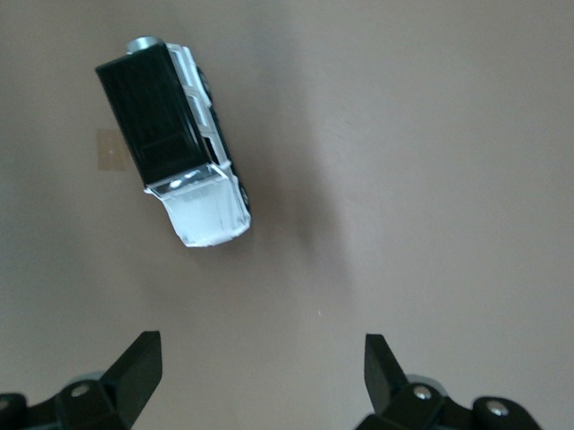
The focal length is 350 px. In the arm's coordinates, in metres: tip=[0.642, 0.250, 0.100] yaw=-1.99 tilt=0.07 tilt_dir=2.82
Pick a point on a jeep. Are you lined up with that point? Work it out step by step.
Jeep: pixel (175, 148)
Going straight down, the gripper lands at: (272, 270)
Offset right in the image ≈ -0.053 m
Offset up in the image ≈ 0.091 m
Image right, in the arm's axes = (cos(yaw), sin(yaw)) = (cos(-1.99), sin(-1.99)) = (-0.407, -0.913)
Image up, in the arm's axes = (-sin(yaw), cos(yaw)) = (0.913, -0.407)
Move = offset right × image right + offset up × image up = -0.053 × (-0.407, -0.913) + 0.091 × (0.913, -0.407) = (0.105, 0.011) m
Target = tip + move = (0.642, 0.250) + (0.105, 0.011) = (0.747, 0.261) m
Length of the move = √(0.105² + 0.011²) = 0.106 m
Lined up (within 0.02 m)? 0.106 ≥ 0.02, so no
